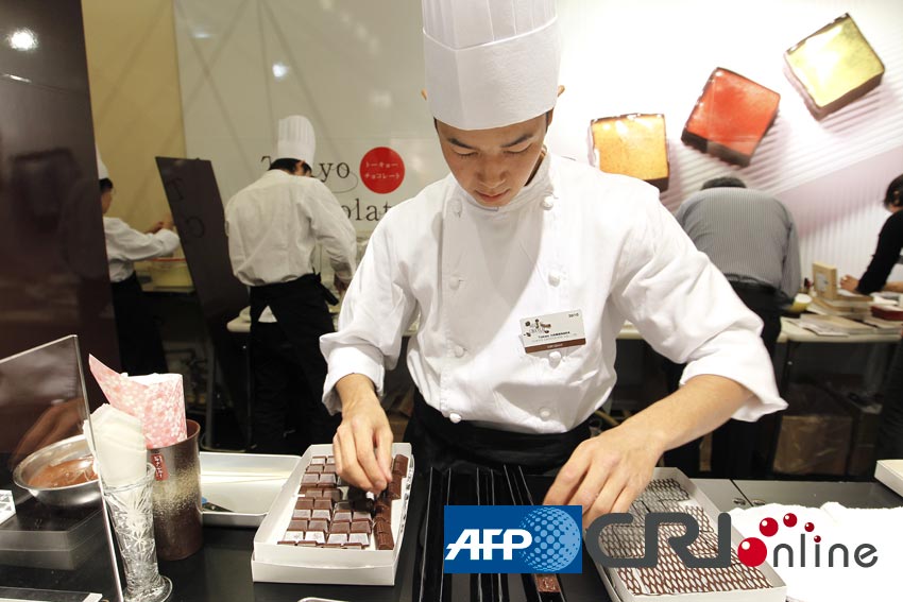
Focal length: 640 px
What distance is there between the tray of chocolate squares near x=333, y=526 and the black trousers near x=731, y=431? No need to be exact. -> around 1.94 meters
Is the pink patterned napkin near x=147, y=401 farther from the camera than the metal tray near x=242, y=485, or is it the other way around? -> the metal tray
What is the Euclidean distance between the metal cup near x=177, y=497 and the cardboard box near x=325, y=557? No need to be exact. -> around 0.20 meters
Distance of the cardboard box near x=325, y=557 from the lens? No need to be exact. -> around 0.70 meters
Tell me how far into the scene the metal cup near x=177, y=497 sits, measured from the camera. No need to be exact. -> around 0.76 meters
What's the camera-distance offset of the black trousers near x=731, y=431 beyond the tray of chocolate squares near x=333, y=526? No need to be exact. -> around 1.55 meters
